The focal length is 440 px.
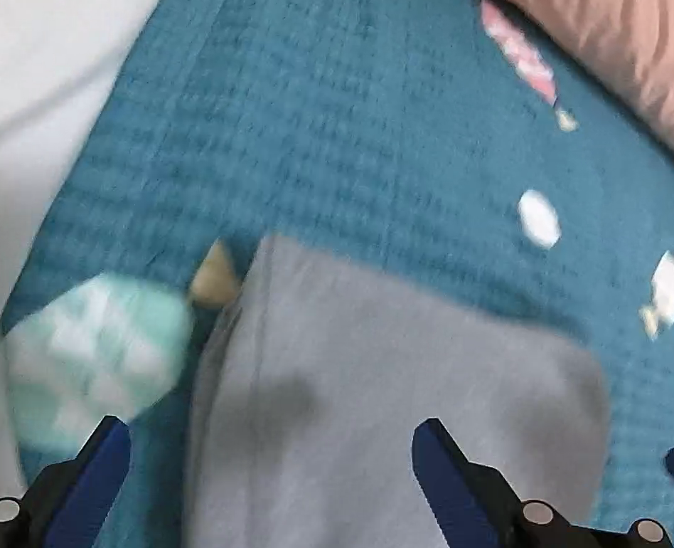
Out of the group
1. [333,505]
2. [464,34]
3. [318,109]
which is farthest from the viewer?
[464,34]

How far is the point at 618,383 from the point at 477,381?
200mm

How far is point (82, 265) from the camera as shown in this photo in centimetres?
17.6

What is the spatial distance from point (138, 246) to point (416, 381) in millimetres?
141

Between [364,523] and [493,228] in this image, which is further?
[493,228]

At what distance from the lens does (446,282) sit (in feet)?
0.82

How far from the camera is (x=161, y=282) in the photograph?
0.19 m

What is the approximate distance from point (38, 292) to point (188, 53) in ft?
0.53

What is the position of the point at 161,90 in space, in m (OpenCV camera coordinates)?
(-0.093, -0.104, 0.216)

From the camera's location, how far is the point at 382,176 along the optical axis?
253 mm

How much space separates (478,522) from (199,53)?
0.861 ft

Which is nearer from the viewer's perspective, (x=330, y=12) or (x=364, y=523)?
(x=364, y=523)

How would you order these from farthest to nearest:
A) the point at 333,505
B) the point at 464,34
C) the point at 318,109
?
the point at 464,34 → the point at 318,109 → the point at 333,505

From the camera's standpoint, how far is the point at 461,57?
32.0 centimetres

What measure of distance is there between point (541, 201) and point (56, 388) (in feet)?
1.09

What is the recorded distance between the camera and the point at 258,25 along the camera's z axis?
0.25 m

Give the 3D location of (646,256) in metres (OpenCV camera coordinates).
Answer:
(0.316, -0.026, 0.366)

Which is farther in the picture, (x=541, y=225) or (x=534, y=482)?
(x=541, y=225)

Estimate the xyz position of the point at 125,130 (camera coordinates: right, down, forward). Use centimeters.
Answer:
(-10.6, -7.7, 20.2)

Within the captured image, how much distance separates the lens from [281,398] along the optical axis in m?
0.17

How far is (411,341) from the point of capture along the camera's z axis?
7.63 inches

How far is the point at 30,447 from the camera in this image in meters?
0.15

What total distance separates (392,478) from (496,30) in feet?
1.26
